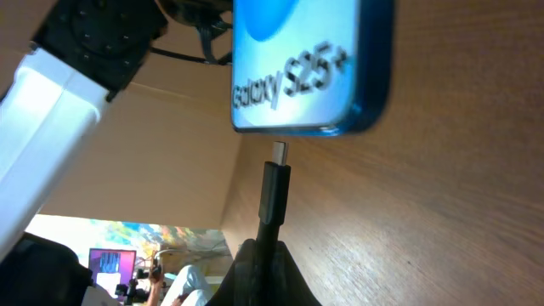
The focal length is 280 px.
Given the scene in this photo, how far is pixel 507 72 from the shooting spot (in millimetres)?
234

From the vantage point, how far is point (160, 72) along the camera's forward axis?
0.721 m

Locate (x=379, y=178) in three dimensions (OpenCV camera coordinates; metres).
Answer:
(0.136, 0.033, 0.340)

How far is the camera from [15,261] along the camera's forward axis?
0.813 ft

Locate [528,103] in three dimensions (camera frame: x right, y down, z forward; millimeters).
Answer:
(206, -39, 218)

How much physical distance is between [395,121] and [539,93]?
5.23 inches

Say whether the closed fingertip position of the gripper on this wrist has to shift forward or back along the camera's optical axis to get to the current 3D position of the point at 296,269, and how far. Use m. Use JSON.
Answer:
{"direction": "back", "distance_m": 0.024}

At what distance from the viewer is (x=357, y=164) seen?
0.378 metres

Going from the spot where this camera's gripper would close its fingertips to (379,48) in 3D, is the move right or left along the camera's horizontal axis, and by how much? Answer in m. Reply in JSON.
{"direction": "right", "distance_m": 0.020}

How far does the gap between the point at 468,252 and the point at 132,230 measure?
2.219 m

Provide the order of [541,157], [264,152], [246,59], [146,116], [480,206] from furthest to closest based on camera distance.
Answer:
[146,116], [264,152], [480,206], [541,157], [246,59]

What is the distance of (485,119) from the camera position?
24.3cm

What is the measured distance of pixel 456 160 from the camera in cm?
26.0

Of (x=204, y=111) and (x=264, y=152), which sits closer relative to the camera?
(x=264, y=152)

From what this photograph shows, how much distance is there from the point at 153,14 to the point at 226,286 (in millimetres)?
200

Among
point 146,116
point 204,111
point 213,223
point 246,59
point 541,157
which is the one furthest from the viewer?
point 213,223

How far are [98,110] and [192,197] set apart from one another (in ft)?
2.197

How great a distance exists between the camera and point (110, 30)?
0.191 metres

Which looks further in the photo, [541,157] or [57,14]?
[541,157]

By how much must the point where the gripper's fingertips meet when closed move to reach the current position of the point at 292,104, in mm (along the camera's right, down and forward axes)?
(6, -46, -28)

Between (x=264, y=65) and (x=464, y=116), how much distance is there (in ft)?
0.845

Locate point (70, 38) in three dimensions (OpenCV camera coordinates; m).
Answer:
(-0.135, -0.077, 0.186)

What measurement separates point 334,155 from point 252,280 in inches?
14.86

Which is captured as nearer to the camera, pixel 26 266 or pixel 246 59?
pixel 246 59

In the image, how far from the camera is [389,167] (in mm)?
328

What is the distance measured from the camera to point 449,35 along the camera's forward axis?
288mm

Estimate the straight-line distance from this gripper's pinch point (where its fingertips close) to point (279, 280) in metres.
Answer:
0.031
